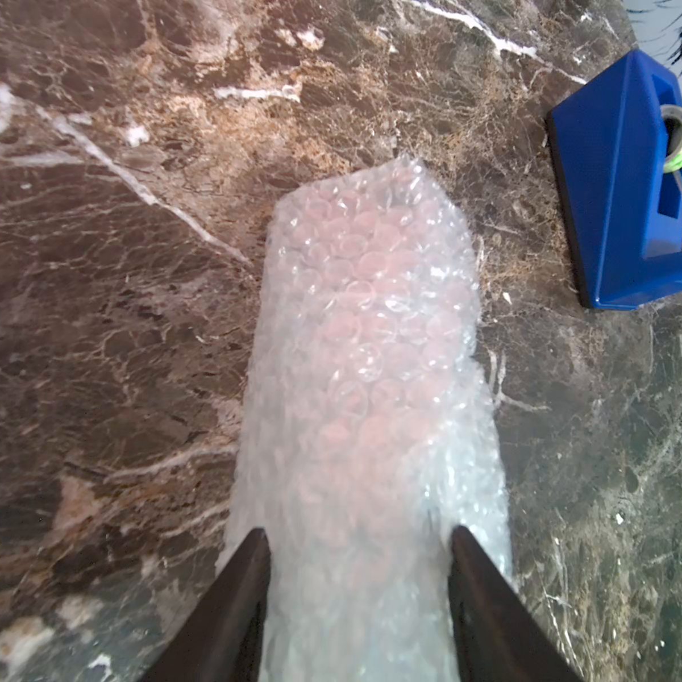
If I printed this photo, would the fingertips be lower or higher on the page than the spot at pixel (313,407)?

lower

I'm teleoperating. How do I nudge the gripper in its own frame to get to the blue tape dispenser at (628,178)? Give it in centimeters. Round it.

18 cm right; 6 cm up; 20 cm forward

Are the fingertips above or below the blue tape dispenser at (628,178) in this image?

below

